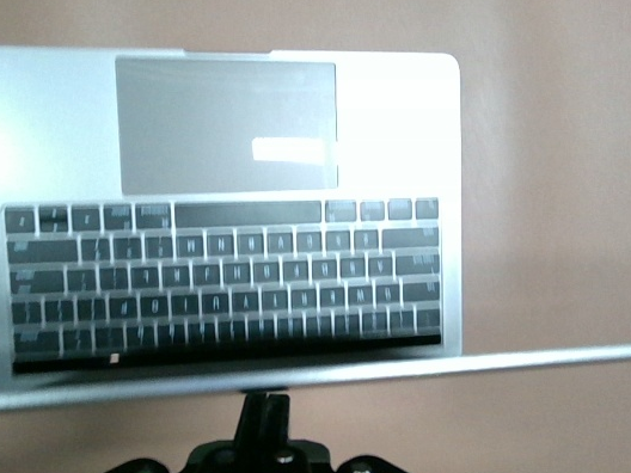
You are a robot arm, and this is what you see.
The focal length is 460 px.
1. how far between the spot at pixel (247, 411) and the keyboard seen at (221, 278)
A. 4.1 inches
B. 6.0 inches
B
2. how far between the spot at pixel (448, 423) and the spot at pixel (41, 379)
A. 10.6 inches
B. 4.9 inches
A
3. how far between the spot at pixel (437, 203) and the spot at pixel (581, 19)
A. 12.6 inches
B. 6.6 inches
B
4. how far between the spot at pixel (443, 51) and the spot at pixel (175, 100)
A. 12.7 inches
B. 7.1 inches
B
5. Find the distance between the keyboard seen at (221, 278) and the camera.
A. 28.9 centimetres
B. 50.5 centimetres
A
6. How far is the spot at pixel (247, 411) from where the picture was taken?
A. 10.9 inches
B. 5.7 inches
B
